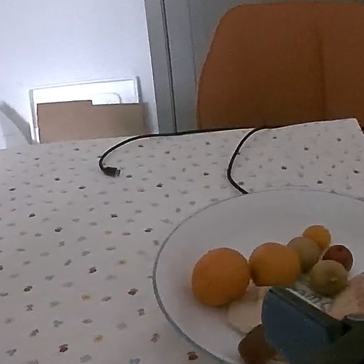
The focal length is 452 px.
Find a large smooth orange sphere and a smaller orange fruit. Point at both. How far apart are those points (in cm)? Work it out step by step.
Large smooth orange sphere: pixel (220, 277), depth: about 28.7 cm
Smaller orange fruit: pixel (274, 263), depth: about 29.4 cm
Offset in the image plane: about 4.1 cm
Depth offset = 29.4 - 28.7 = 0.7 cm
Total distance = sqrt(offset in the image plane^2 + depth offset^2) = sqrt(4.1^2 + 0.7^2) = 4.2 cm
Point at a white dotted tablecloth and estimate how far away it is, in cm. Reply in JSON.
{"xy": [42, 241], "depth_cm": 42.4}
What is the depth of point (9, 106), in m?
1.905
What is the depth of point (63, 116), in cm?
181.5
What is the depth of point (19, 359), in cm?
29.1
